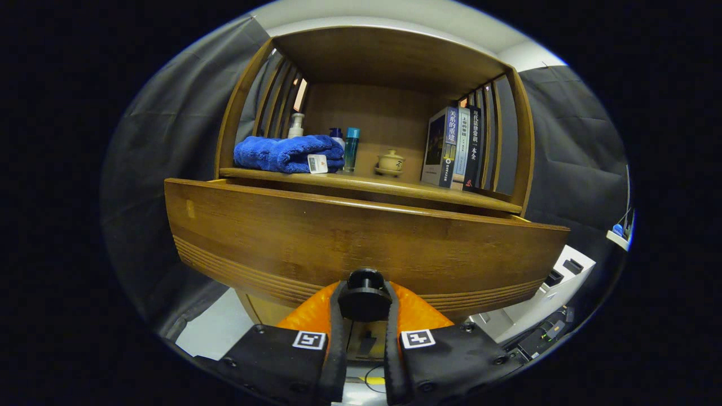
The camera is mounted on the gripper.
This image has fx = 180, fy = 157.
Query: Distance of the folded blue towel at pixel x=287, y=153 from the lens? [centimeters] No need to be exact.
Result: About 23 cm.
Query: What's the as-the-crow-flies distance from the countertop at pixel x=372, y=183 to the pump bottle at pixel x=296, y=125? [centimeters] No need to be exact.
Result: Roughly 39 cm in a straight line.
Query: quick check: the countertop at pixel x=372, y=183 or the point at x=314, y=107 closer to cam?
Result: the countertop at pixel x=372, y=183
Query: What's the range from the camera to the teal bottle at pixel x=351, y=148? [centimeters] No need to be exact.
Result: Approximately 50 cm.
